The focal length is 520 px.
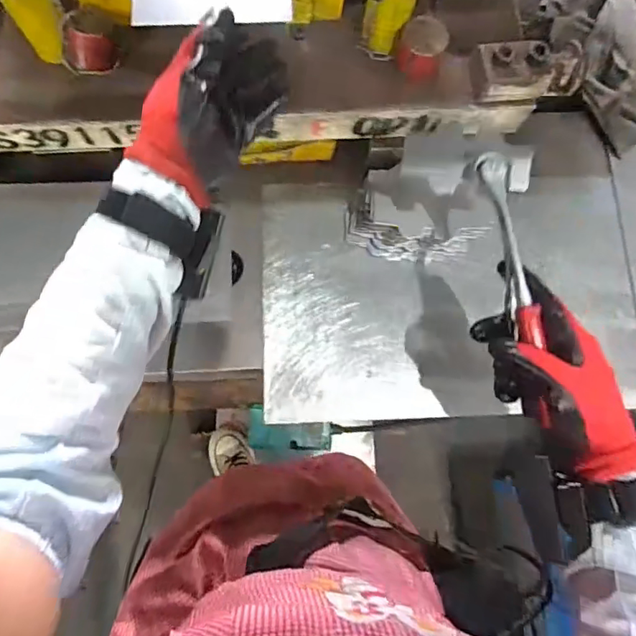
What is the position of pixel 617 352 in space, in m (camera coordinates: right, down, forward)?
(0.324, 0.035, 0.589)

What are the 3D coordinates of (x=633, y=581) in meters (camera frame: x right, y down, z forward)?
(0.205, 0.170, 0.370)

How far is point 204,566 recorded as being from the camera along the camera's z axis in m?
0.444

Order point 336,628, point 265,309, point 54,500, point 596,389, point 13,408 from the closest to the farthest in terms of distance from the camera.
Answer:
point 336,628
point 54,500
point 13,408
point 596,389
point 265,309

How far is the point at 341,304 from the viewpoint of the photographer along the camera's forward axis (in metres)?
0.572

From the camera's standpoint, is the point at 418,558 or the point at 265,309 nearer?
the point at 418,558

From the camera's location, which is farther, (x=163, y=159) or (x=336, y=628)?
(x=163, y=159)

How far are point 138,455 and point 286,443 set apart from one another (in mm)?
359

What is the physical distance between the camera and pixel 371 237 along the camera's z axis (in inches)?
22.07

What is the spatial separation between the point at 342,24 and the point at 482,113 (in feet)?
0.513

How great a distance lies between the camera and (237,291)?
1.858 ft

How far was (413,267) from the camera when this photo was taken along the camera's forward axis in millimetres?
569

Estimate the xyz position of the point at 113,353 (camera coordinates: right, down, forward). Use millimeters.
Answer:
(-124, 21, 317)

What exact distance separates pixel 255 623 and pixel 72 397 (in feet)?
0.508

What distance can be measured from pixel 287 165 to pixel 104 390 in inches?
13.80

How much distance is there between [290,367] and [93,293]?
273mm

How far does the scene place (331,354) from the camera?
56.3 centimetres

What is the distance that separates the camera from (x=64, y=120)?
1.495ft

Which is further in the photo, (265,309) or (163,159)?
(265,309)

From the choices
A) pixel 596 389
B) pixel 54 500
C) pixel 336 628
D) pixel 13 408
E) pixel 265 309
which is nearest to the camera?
pixel 336 628

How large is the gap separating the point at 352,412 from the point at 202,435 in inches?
34.66

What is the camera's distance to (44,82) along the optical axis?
45.0 centimetres

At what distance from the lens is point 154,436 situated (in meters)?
1.299
